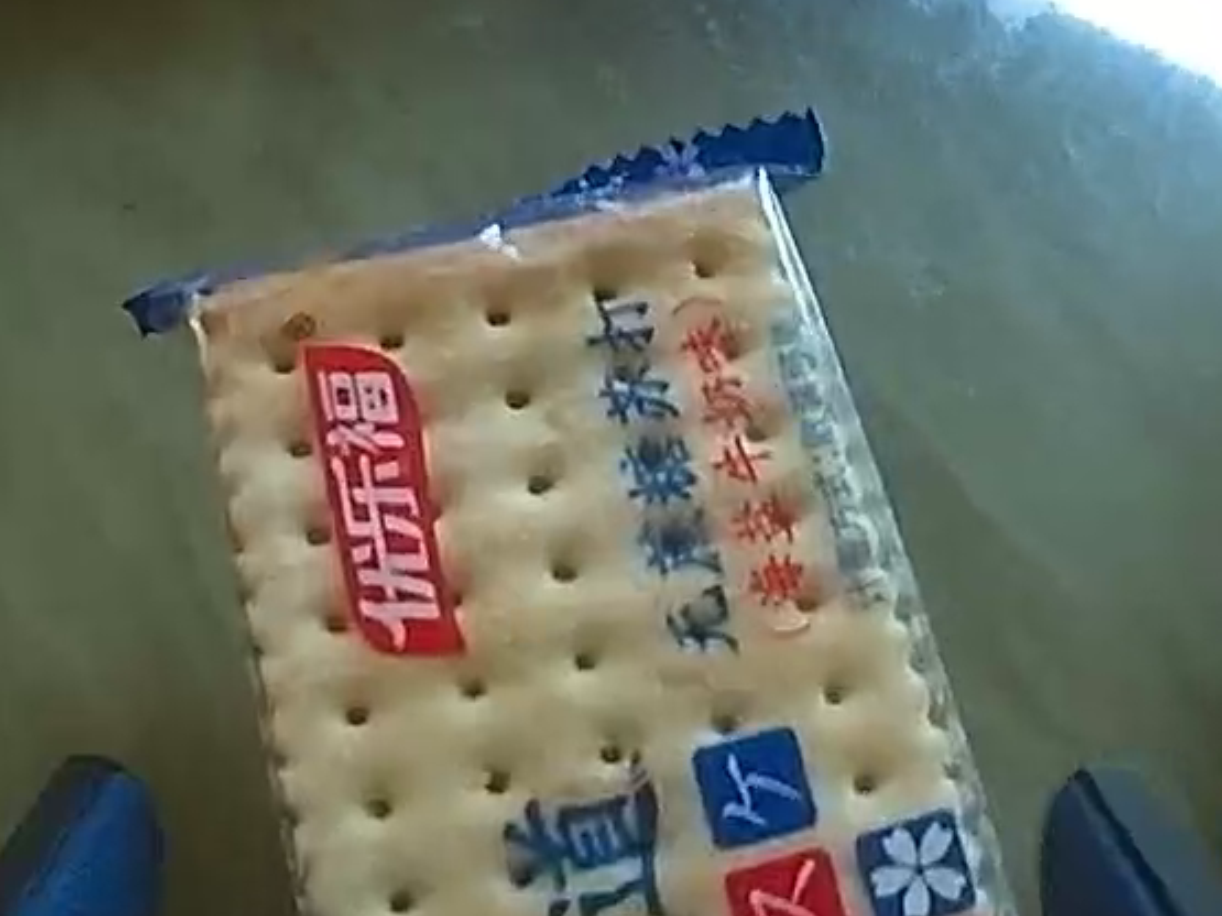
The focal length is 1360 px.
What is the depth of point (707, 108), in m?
0.186
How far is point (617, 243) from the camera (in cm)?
12.2
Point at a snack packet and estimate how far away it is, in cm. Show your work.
Location: (646, 857)
Endpoints: (302, 912), (957, 725)
Apparent size = sqrt((957 - 302)^2 + (912 - 725)^2) = 681 px
Physical size ≈ 5.4 cm
Distance from the camera = focal length * physical size / apparent size = 1360 * 5.4 / 681 = 10.8 cm
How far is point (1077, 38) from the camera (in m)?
0.194
